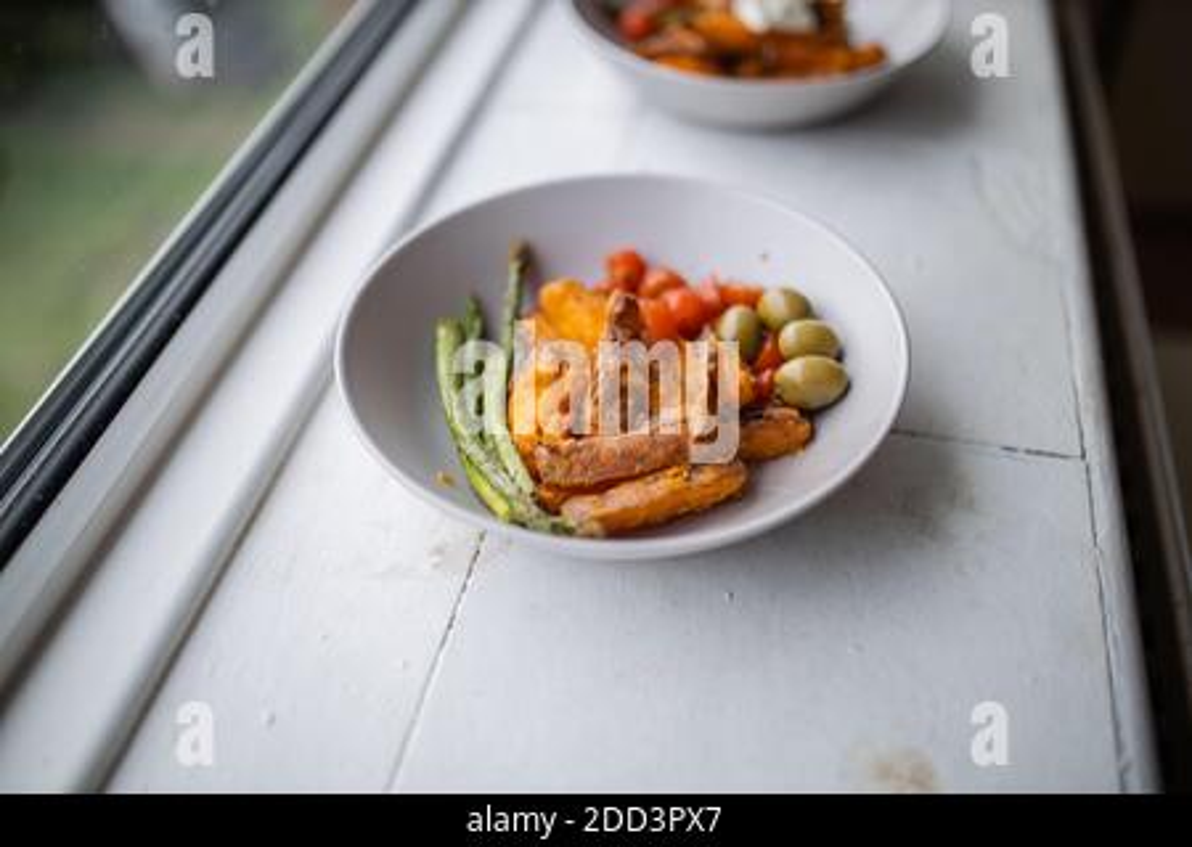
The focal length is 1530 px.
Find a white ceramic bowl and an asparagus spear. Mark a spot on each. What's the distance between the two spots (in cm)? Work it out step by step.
White ceramic bowl: at (581, 250), depth: about 63.5 cm
Asparagus spear: at (504, 371), depth: about 57.4 cm
Offset across the image: about 6.0 cm
Depth offset = 63.5 - 57.4 = 6.1 cm
Distance = sqrt(offset across the image^2 + depth offset^2) = sqrt(6.0^2 + 6.1^2) = 8.6 cm
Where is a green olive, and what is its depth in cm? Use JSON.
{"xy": [811, 382], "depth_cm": 55.7}
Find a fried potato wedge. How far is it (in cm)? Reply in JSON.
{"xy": [655, 498], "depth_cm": 51.2}
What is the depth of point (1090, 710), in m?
0.49
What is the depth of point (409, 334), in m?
0.59
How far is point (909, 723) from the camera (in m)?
0.49
